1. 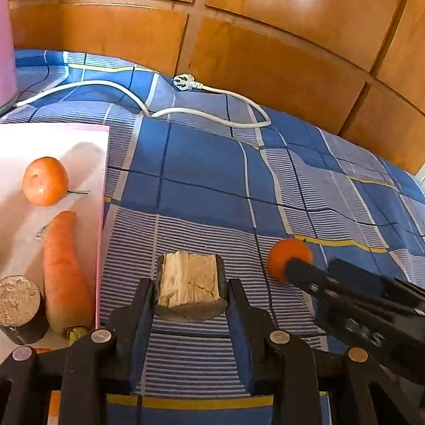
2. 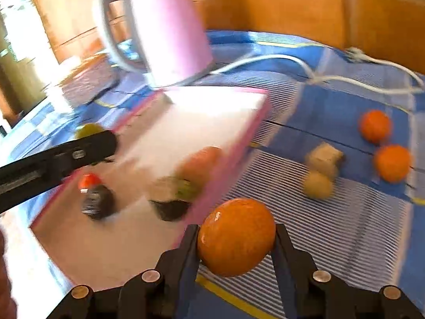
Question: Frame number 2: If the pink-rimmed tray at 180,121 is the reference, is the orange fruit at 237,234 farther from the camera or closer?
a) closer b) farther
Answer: a

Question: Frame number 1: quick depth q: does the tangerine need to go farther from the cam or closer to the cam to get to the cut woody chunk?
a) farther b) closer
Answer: b

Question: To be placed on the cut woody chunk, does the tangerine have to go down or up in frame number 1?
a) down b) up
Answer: a

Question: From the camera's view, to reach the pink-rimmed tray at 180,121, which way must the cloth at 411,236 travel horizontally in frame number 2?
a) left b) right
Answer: a

